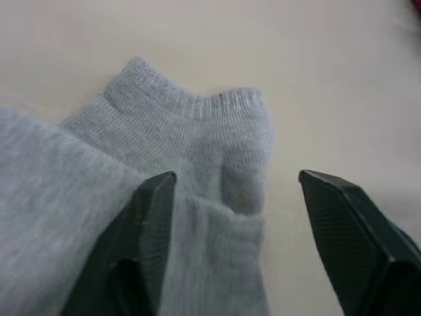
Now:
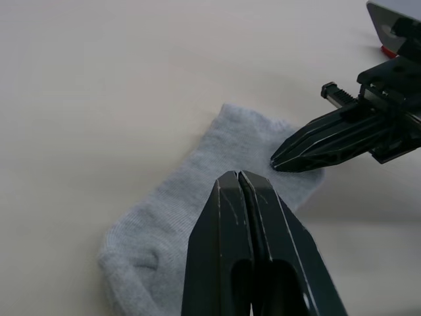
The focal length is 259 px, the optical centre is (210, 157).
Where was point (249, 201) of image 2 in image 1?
on the gripper
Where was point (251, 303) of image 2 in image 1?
on the gripper
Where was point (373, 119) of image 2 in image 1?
moved
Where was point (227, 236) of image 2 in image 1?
on the gripper
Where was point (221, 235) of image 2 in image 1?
on the gripper
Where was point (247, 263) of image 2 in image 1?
on the gripper
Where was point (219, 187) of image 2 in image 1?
on the gripper
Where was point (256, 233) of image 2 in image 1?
on the gripper
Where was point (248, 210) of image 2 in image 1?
on the gripper
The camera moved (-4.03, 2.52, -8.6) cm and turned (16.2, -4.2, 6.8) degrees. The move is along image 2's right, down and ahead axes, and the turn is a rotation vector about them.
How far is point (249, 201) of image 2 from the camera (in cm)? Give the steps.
In image 1: it moves with the camera, so can't triangulate
Estimated depth ~ 7.3 cm
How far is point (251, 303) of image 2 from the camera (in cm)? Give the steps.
In image 1: it moves with the camera, so can't triangulate
Estimated depth ~ 6.1 cm
